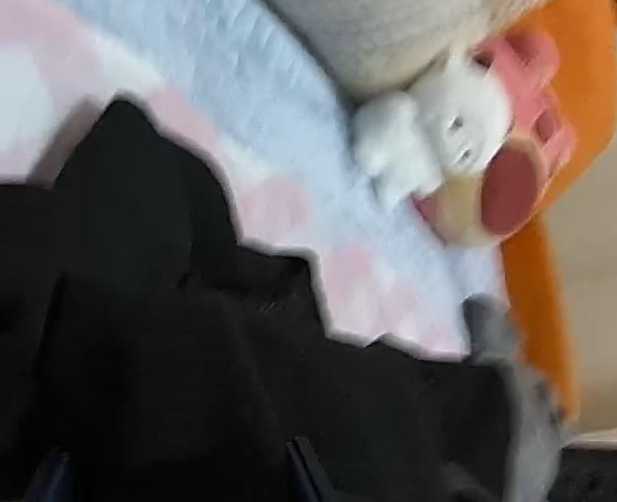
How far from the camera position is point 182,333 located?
119 mm

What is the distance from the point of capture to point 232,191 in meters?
0.277

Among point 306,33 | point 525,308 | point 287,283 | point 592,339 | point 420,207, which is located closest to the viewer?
point 287,283

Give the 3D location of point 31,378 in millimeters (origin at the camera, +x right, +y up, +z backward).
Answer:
(-63, -29, -111)

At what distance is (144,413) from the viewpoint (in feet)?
0.344

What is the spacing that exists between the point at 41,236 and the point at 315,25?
0.348 metres

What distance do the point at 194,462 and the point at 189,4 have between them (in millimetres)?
285

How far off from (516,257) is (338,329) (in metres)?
0.843

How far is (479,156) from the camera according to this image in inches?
20.62

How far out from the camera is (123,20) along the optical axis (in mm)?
244

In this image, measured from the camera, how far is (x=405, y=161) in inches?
20.08

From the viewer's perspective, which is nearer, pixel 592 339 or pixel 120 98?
pixel 120 98

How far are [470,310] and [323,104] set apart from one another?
1.450ft

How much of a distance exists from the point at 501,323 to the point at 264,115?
0.559m

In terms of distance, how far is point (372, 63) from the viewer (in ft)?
1.504

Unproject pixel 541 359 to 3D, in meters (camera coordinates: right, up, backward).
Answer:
(0.466, -0.191, -0.984)

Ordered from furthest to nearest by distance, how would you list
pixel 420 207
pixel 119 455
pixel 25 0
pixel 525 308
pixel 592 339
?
1. pixel 592 339
2. pixel 525 308
3. pixel 420 207
4. pixel 25 0
5. pixel 119 455

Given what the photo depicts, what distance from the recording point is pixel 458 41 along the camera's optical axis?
0.448 m

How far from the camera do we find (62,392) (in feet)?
0.356

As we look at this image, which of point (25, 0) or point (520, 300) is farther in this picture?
point (520, 300)

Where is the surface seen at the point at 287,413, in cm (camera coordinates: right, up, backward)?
(-0.4, -4.1, -13.3)

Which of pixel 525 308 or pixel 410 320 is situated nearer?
pixel 410 320

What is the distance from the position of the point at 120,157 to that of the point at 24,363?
3.39 inches
